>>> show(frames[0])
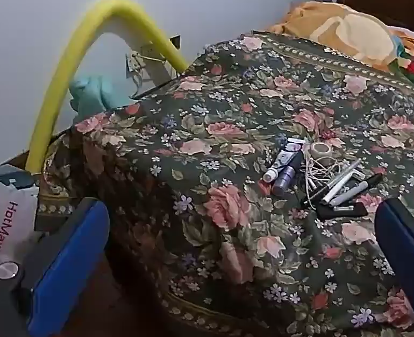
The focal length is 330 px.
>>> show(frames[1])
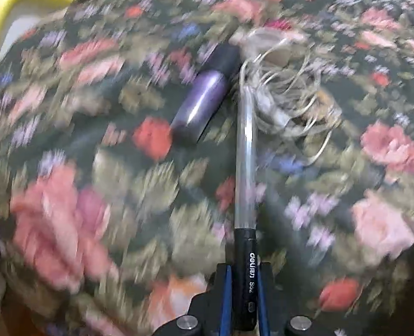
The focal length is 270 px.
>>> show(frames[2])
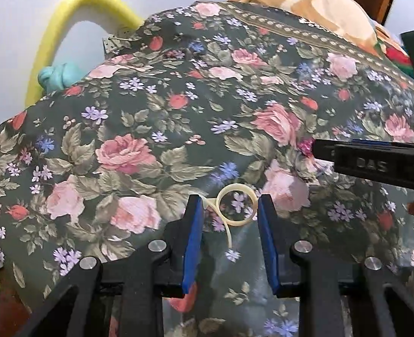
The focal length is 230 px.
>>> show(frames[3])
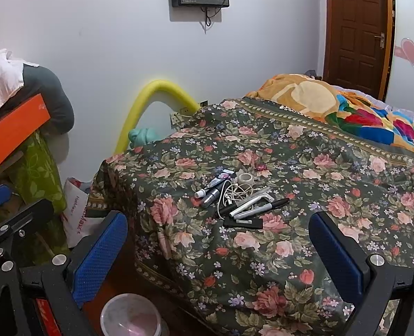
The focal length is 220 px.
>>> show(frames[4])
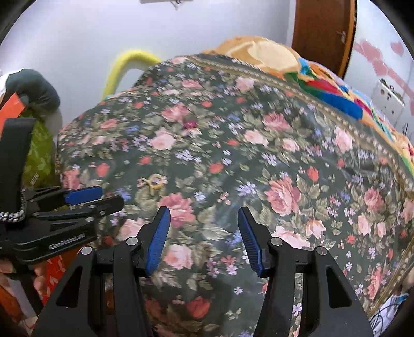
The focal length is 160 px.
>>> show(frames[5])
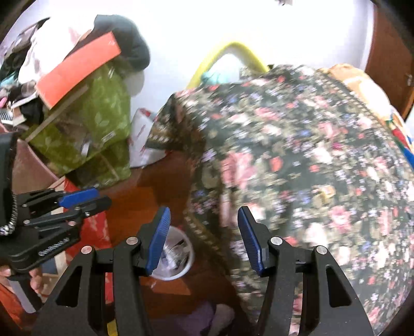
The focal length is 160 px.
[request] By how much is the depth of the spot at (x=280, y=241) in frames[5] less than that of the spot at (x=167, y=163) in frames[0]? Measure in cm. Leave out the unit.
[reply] 36.5
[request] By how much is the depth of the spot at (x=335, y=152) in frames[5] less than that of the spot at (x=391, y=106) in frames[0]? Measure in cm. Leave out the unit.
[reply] 34.4
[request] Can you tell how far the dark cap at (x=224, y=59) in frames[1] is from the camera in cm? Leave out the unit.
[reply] 17.4
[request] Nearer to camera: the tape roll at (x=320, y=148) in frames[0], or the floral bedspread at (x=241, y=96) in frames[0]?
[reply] tape roll
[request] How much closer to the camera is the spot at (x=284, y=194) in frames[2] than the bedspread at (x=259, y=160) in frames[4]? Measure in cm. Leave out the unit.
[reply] 4.3
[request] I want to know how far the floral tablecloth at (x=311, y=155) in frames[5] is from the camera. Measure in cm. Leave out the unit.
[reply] 26.7
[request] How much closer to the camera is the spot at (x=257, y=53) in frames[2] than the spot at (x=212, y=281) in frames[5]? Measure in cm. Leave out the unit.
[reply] 18.3
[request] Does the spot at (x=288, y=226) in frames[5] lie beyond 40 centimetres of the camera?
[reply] no
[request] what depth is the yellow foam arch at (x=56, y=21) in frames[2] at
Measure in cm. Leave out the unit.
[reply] 55.7
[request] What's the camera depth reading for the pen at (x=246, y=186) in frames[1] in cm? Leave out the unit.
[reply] 13.1
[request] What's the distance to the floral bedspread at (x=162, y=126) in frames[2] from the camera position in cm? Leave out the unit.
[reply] 22.5
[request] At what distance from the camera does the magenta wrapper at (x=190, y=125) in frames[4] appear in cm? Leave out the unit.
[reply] 31.8
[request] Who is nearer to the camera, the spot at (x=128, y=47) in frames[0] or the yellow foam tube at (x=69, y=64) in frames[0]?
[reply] yellow foam tube at (x=69, y=64) in frames[0]
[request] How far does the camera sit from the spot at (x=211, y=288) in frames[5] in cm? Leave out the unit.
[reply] 51.8
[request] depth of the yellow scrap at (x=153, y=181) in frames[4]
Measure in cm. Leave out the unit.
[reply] 24.4
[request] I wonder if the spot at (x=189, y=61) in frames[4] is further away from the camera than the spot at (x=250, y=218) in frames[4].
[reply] yes
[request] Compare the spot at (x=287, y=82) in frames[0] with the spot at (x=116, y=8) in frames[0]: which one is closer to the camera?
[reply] spot at (x=287, y=82) in frames[0]
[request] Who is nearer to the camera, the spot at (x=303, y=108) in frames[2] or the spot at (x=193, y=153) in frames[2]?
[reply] spot at (x=193, y=153) in frames[2]
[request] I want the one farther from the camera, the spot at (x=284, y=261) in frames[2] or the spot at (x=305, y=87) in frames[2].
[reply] spot at (x=305, y=87) in frames[2]
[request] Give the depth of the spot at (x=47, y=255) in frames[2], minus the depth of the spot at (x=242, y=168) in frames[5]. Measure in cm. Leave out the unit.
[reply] -11.1
